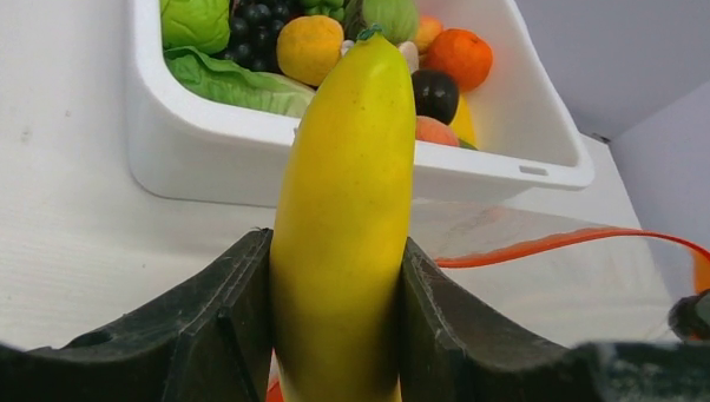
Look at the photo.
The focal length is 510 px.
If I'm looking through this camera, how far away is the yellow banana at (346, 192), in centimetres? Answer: approximately 10.3 centimetres
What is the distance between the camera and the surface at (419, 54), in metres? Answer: approximately 0.609 metres
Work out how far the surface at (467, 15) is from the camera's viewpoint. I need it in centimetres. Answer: approximately 62.3 centimetres
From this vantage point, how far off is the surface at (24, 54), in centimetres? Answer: approximately 39.2 centimetres
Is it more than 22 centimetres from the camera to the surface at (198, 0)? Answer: yep
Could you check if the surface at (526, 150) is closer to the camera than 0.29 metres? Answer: nope
